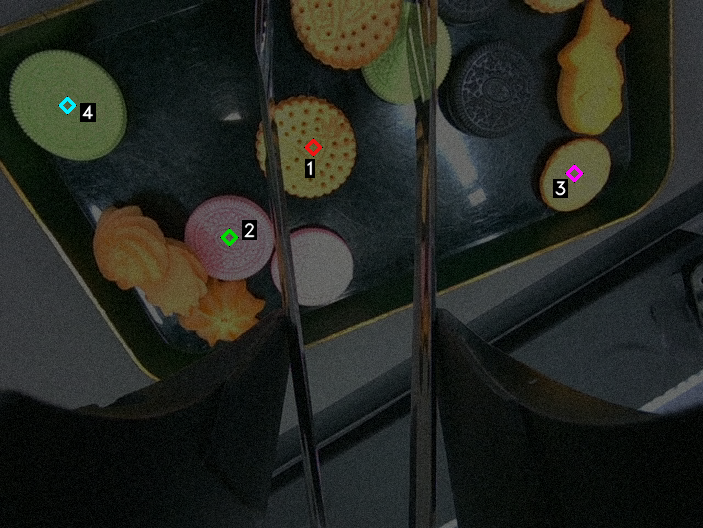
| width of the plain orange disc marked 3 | 4.5 centimeters |
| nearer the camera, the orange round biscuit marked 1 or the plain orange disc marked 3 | the orange round biscuit |
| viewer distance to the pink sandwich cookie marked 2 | 22.1 centimeters |
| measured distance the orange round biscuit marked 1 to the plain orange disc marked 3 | 15.1 centimeters |
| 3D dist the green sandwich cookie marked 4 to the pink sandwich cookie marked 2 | 8.9 centimeters |
